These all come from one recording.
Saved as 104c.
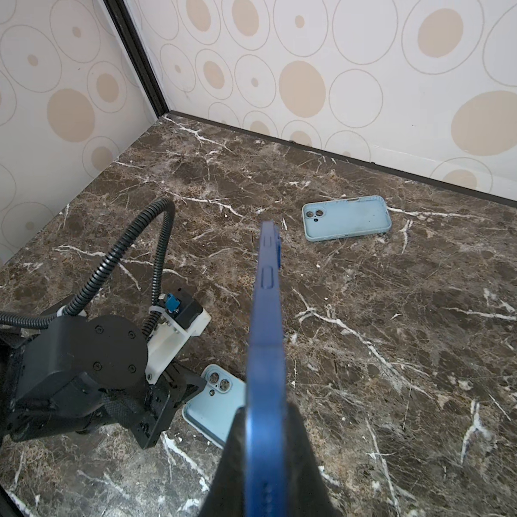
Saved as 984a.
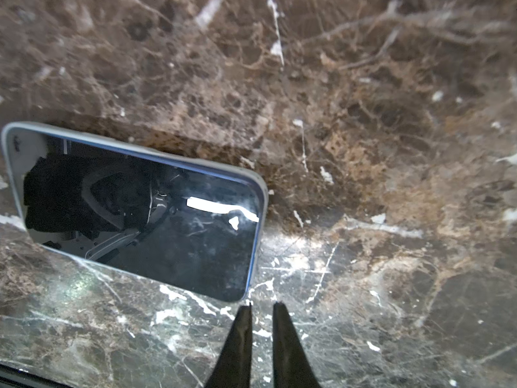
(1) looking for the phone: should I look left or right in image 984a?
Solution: left
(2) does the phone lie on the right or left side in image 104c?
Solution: right
